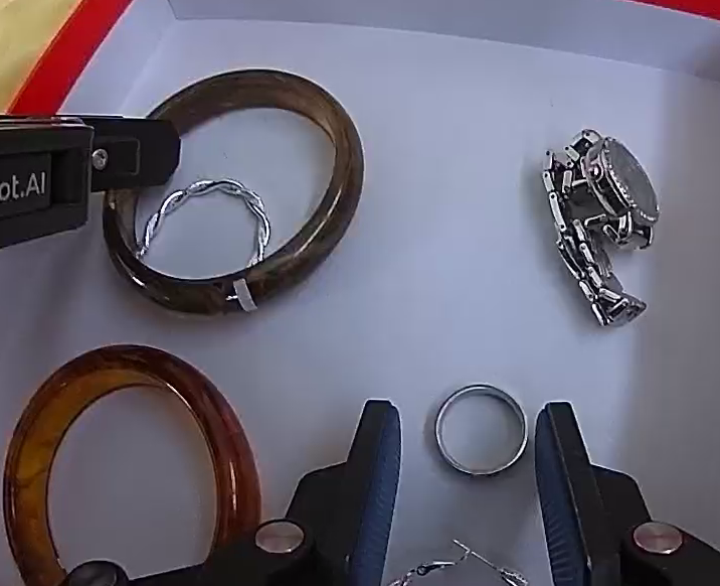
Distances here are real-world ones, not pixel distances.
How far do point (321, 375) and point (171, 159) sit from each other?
0.075 m

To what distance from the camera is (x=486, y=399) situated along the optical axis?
5.28 inches

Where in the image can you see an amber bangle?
(35, 472)

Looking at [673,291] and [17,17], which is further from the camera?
[17,17]

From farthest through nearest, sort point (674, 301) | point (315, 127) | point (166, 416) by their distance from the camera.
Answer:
point (315, 127)
point (166, 416)
point (674, 301)

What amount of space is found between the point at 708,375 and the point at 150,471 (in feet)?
0.440

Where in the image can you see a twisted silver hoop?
(206, 205)

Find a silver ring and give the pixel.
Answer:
(480, 428)

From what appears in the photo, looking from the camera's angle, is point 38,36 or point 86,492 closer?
point 86,492

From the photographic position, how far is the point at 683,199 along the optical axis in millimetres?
138

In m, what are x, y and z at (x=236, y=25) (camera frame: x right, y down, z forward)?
(-0.045, -0.090, 0.197)

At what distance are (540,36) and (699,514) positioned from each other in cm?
13.4

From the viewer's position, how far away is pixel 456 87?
0.168 m

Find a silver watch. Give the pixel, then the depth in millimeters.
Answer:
(598,218), 135 millimeters

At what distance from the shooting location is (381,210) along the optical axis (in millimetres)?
158

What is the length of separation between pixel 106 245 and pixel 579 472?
0.432 ft

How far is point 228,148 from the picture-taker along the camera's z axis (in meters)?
0.178

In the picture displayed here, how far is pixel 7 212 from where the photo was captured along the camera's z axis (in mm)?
114

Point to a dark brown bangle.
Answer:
(341, 170)

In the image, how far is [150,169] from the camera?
16.1 centimetres

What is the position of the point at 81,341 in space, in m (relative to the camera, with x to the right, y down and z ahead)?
(-0.080, 0.014, 0.164)

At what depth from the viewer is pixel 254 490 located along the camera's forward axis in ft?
0.447
